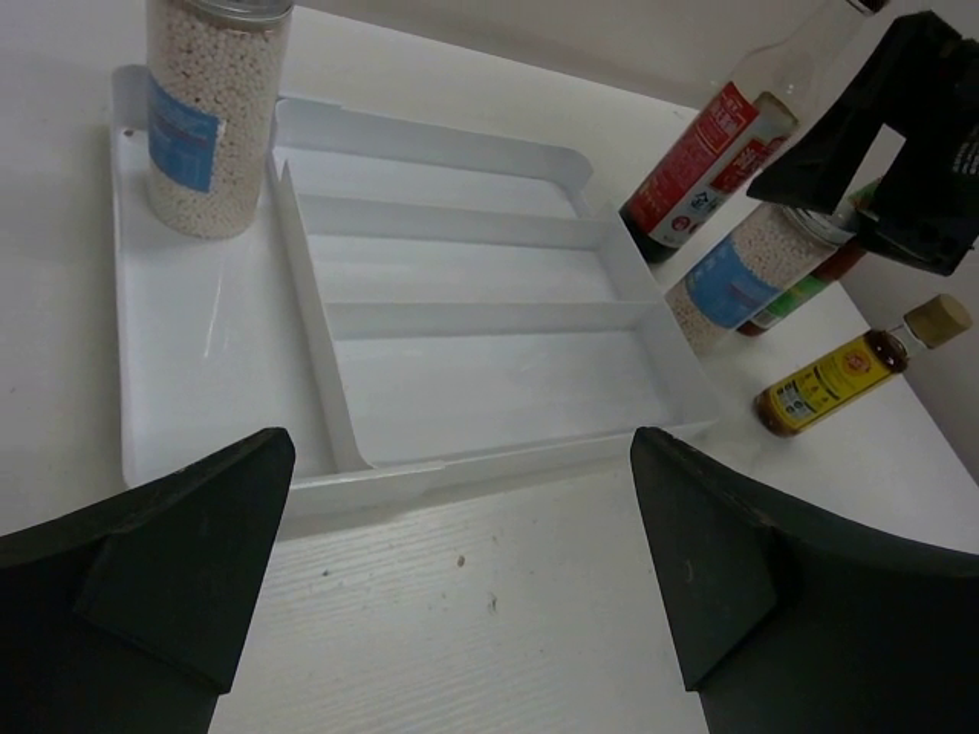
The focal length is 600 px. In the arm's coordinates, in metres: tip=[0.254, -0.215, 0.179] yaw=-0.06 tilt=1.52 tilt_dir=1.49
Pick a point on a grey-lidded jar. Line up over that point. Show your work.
Grey-lidded jar: pixel (216, 49)
Going straight down, the gripper lands at: (311, 608)
Gap right in the image ≈ -0.101 m
Gap up in the image ≈ 0.187 m
Image right, in the arm's axes = (cos(yaw), sin(yaw)) = (cos(-0.06), sin(-0.06)) = (0.998, -0.060)
Image up, in the arm's axes = (-sin(yaw), cos(yaw)) = (0.060, 0.998)
Move = gap right · image right + gap up · image up = -0.101 · (0.998, -0.060) + 0.187 · (0.060, 0.998) = (-0.090, 0.193) m
New position = tip + move = (0.254, -0.215) + (-0.090, 0.193) = (0.164, -0.022) m
Distance to move = √((-0.090)² + 0.193²) = 0.213 m
Lined up before the move (within 0.02 m)? 0.213 ≥ 0.02, so no
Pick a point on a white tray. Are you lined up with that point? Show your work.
White tray: pixel (491, 335)
Going straight down, the gripper lands at: (311, 608)
Gap right in the image ≈ 0.088 m
Gap up in the image ≈ 0.187 m
Image right, in the arm's axes = (cos(yaw), sin(yaw)) = (cos(-0.06), sin(-0.06)) = (0.998, -0.060)
Image up, in the arm's axes = (-sin(yaw), cos(yaw)) = (0.060, 0.998)
Move = gap right · image right + gap up · image up = 0.088 · (0.998, -0.060) + 0.187 · (0.060, 0.998) = (0.099, 0.181) m
New position = tip + move = (0.254, -0.215) + (0.099, 0.181) = (0.353, -0.034) m
Distance to move = √(0.099² + 0.181²) = 0.206 m
Lined up (within 0.02 m)? 0.206 ≥ 0.02, so no
